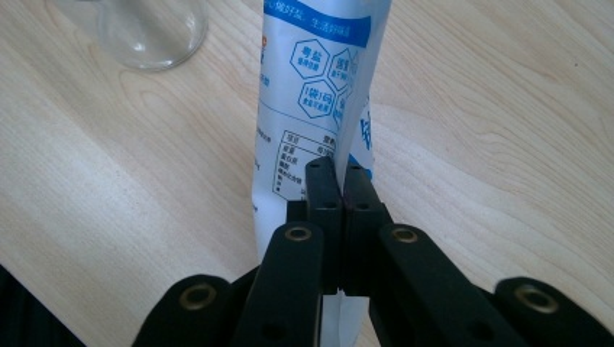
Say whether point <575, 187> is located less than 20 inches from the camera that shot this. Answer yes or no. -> yes
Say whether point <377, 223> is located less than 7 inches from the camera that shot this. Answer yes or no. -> yes
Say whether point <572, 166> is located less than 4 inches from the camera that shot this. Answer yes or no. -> no
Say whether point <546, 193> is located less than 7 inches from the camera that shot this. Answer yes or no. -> no
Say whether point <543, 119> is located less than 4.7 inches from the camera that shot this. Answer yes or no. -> no
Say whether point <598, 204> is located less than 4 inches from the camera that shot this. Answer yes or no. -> no
